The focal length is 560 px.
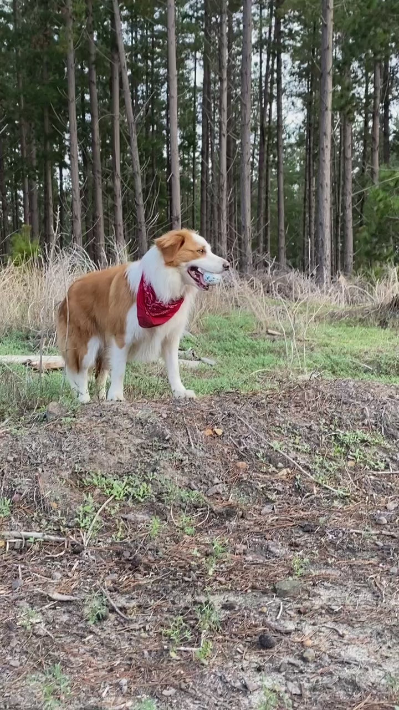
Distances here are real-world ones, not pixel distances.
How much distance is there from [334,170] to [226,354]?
25232mm

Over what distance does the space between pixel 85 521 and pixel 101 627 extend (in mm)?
678

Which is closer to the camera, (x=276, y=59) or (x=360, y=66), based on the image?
(x=360, y=66)

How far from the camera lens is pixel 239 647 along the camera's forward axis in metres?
1.88

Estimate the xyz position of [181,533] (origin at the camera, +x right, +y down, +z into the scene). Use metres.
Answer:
(-0.08, 0.83, 2.62)

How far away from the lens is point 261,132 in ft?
75.2

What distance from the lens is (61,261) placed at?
8102 millimetres

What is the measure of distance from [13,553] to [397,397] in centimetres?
271

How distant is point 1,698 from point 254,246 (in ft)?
97.3

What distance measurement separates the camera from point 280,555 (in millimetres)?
2490

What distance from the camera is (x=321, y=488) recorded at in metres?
3.09

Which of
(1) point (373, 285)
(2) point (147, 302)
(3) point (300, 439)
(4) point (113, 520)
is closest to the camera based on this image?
(4) point (113, 520)

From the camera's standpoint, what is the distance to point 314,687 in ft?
5.55

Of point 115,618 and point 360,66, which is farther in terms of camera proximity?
point 360,66

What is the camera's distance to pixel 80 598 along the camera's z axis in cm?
215

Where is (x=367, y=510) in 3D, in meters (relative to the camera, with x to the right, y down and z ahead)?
(0.87, 0.81, 2.92)

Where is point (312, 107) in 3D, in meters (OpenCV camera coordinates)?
(4.44, -9.66, 21.98)

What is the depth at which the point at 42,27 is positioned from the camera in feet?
53.9

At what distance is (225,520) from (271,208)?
38.8 m

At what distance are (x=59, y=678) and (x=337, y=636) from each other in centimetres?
93

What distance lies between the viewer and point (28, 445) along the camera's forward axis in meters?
3.05

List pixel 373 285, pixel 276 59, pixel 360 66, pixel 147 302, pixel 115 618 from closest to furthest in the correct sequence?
pixel 115 618
pixel 147 302
pixel 373 285
pixel 360 66
pixel 276 59

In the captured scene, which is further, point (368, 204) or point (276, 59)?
point (276, 59)
